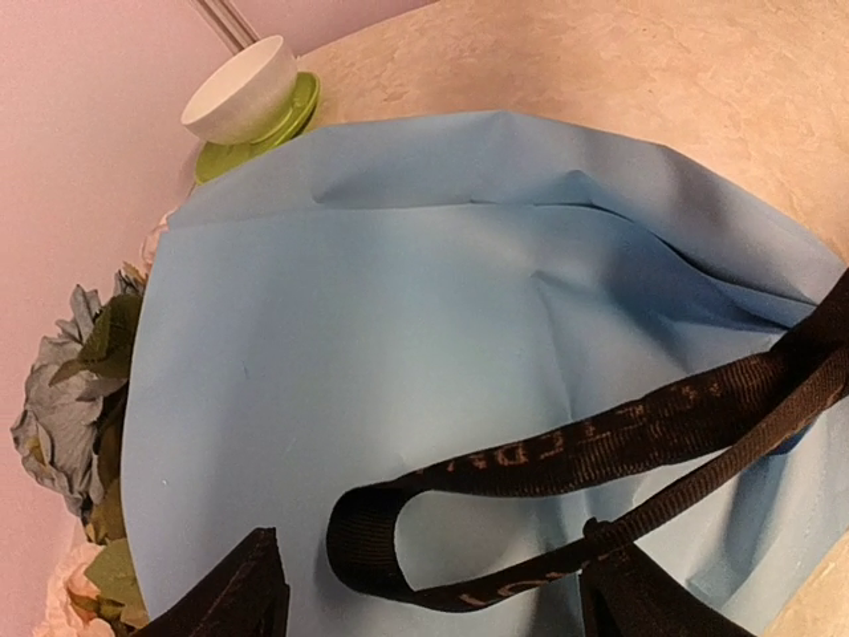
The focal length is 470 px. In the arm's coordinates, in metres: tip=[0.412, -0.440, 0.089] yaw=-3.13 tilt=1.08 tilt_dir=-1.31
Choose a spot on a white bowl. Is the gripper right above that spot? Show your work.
White bowl: pixel (236, 105)
Spot straight below the gripper: (462, 554)
Gap right in the picture ≈ -0.170 m
Gap up in the picture ≈ 0.323 m
Picture right, in the arm's axes = (cos(yaw), sin(yaw)) = (cos(-3.13), sin(-3.13)) = (-1.000, -0.012)
Picture up, in the arm's axes = (-sin(yaw), cos(yaw)) = (0.012, -1.000)
Move = gap right × picture right + gap up × picture up = -0.170 × (-1.000, -0.012) + 0.323 × (0.012, -1.000) = (0.174, -0.321) m
Target = tip + move = (0.412, -0.440) + (0.174, -0.321) = (0.586, -0.761) m
Length of the move = √(0.174² + (-0.321)²) = 0.365 m
Lined up (within 0.02 m)? 0.365 ≥ 0.02, so no
